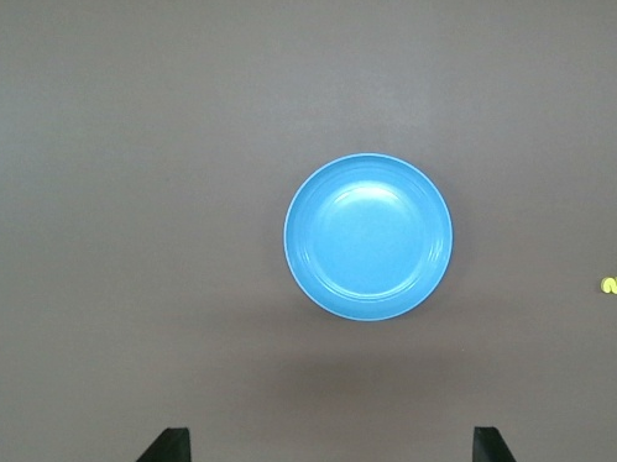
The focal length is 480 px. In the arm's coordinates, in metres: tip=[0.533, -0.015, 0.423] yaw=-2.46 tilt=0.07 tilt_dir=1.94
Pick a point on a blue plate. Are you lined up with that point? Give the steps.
Blue plate: pixel (366, 232)
Going straight down, the gripper lands at: (363, 253)
Gap right in the image: about 0.005 m
Gap up in the image: about 0.025 m
Image right, in the arm's axes = (cos(yaw), sin(yaw)) = (cos(-2.46), sin(-2.46)) = (-0.777, -0.630)
Image up, in the arm's axes = (-sin(yaw), cos(yaw)) = (0.630, -0.777)
Move = gap right * image right + gap up * image up = 0.005 * (-0.777, -0.630) + 0.025 * (0.630, -0.777) = (0.012, -0.023) m
Target = tip + move = (0.533, -0.015) + (0.012, -0.023) = (0.545, -0.038) m
Distance to move = sqrt(0.012^2 + (-0.023)^2) = 0.026 m
Lined up (within 0.02 m)? 0.026 >= 0.02, so no
